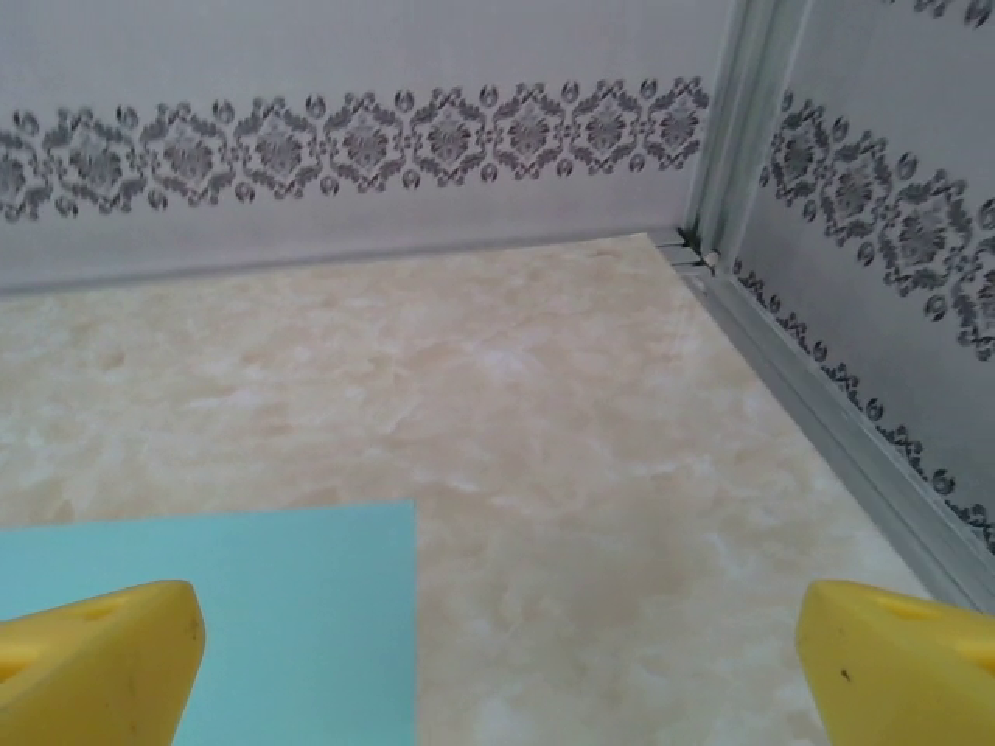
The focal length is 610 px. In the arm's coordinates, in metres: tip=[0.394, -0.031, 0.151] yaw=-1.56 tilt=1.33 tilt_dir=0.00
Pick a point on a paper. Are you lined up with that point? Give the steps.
Paper: pixel (235, 613)
Where the gripper would land, going straight down: below the image
Error right in the image ≈ -0.098 m
Error up in the image ≈ 0.077 m
Image right, in the arm's axes = (cos(yaw), sin(yaw)) = (cos(-1.56), sin(-1.56)) = (0.011, -1.000)
Image up, in the arm's axes = (-sin(yaw), cos(yaw)) = (1.000, 0.011)
Move = error right × image right + error up × image up = -0.098 × (0.011, -1.000) + 0.077 × (1.000, 0.011) = (0.076, 0.099) m
Target = tip + move = (0.394, -0.031) + (0.076, 0.099) = (0.470, 0.068) m
Length of the move = √(0.076² + 0.099²) = 0.125 m
Lined up (within 0.02 m)? 0.125 ≥ 0.02, so no
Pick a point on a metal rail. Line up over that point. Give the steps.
Metal rail: pixel (824, 406)
Where the gripper would land, going straight down: below the image
Error right in the image ≈ 0.200 m
Error up in the image ≈ 0.217 m
Image right, in the arm's axes = (cos(yaw), sin(yaw)) = (cos(-1.56), sin(-1.56)) = (0.011, -1.000)
Image up, in the arm's axes = (-sin(yaw), cos(yaw)) = (1.000, 0.011)
Move = error right × image right + error up × image up = 0.200 × (0.011, -1.000) + 0.217 × (1.000, 0.011) = (0.219, -0.198) m
Target = tip + move = (0.394, -0.031) + (0.219, -0.198) = (0.613, -0.229) m
Length of the move = √(0.219² + (-0.198)²) = 0.295 m
Lined up before moving (within 0.02 m)? 0.295 ≥ 0.02, so no
